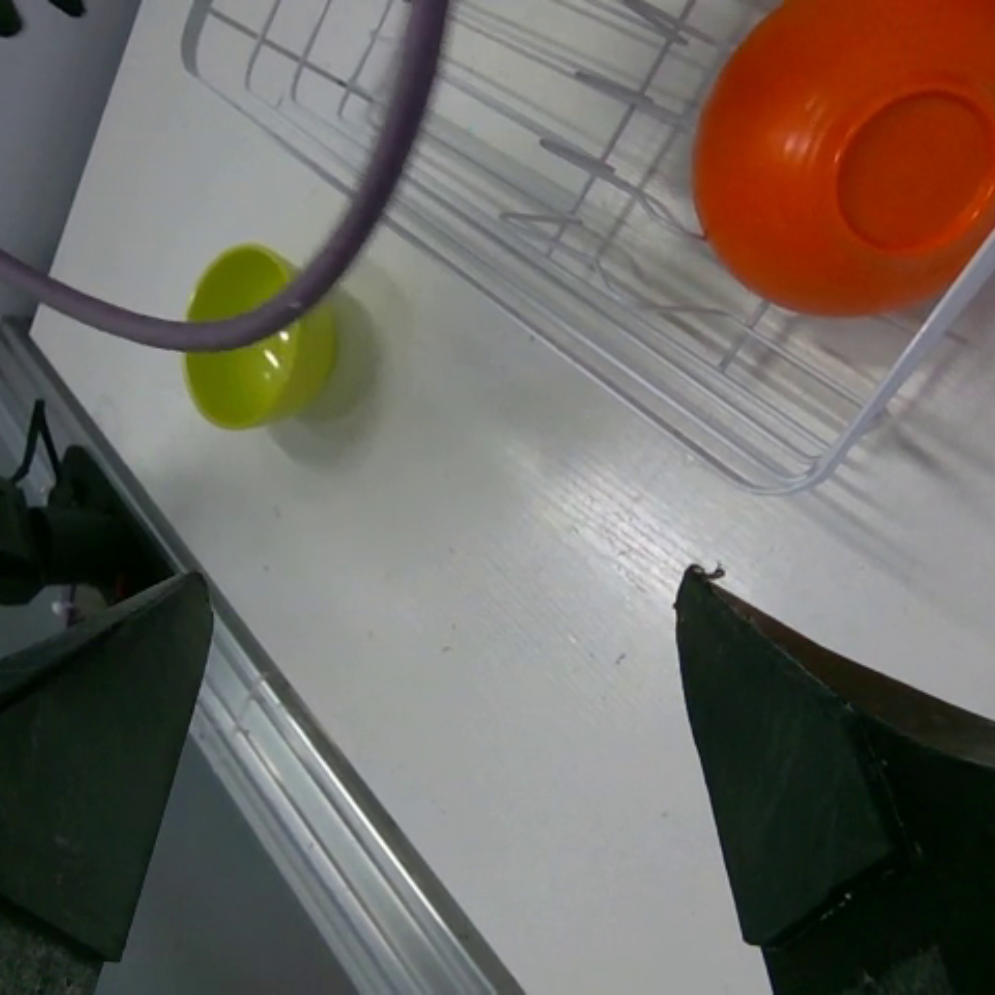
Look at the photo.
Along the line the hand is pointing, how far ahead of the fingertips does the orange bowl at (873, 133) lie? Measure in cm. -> approximately 14.5 centimeters
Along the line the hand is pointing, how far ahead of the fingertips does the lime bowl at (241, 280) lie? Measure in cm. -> approximately 35.1 centimeters
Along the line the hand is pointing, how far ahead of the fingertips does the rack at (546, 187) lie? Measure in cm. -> approximately 31.7 centimeters
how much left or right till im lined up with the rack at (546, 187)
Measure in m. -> 0.044 meters to the right
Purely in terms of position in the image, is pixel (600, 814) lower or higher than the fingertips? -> lower
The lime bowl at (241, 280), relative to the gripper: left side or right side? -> left
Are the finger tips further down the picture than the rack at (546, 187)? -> yes
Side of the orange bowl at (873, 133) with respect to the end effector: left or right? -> right
